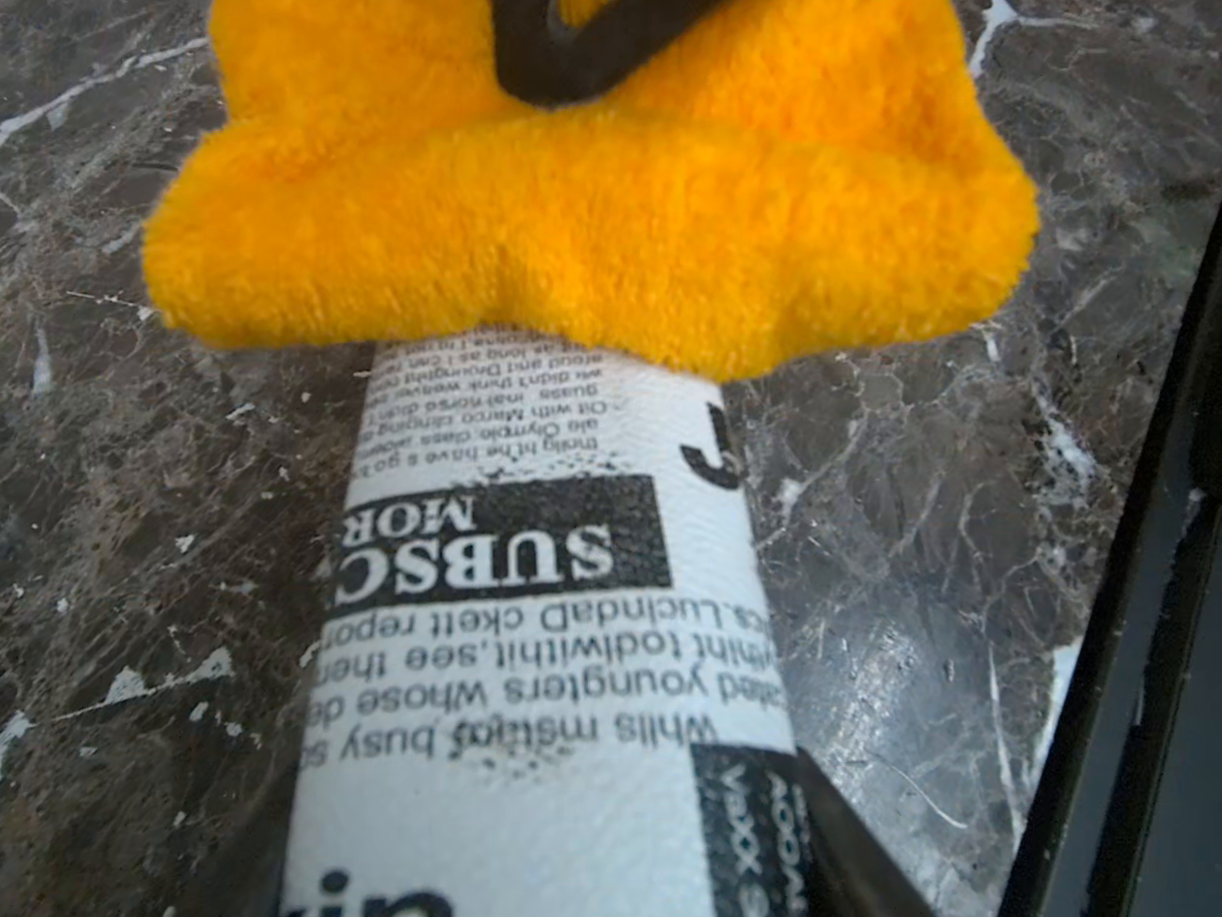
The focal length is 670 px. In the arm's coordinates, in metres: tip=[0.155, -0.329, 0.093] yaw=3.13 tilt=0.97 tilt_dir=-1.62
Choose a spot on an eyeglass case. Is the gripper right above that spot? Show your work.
Eyeglass case: at (530, 636)
Where the gripper would land: (549, 784)
Gap right in the picture ≈ -0.003 m
Gap up in the picture ≈ 0.014 m
Picture right, in the arm's axes = (cos(yaw), sin(yaw)) = (cos(3.13), sin(3.13)) = (-1.000, 0.012)
Picture up, in the arm's axes = (-sin(yaw), cos(yaw)) = (-0.012, -1.000)
Move = gap right × picture right + gap up × picture up = -0.003 × (-1.000, 0.012) + 0.014 × (-0.012, -1.000) = (0.003, -0.014) m
New position = tip + move = (0.155, -0.329) + (0.003, -0.014) = (0.158, -0.343) m
Length of the move = √(0.003² + (-0.014)²) = 0.014 m
Lined up (within 0.02 m)? 0.014 < 0.02, so yes
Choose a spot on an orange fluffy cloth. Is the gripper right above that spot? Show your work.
Orange fluffy cloth: at (581, 221)
Where the gripper would land: (549, 784)
Gap right in the picture ≈ 0.003 m
Gap up in the picture ≈ 0.067 m
Picture right, in the arm's axes = (cos(yaw), sin(yaw)) = (cos(3.13), sin(3.13)) = (-1.000, 0.012)
Picture up, in the arm's axes = (-sin(yaw), cos(yaw)) = (-0.012, -1.000)
Move = gap right × picture right + gap up × picture up = 0.003 × (-1.000, 0.012) + 0.067 × (-0.012, -1.000) = (-0.004, -0.067) m
New position = tip + move = (0.155, -0.329) + (-0.004, -0.067) = (0.151, -0.396) m
Length of the move = √((-0.004)² + (-0.067)²) = 0.067 m
Lined up (within 0.02 m)? 0.067 ≥ 0.02, so no
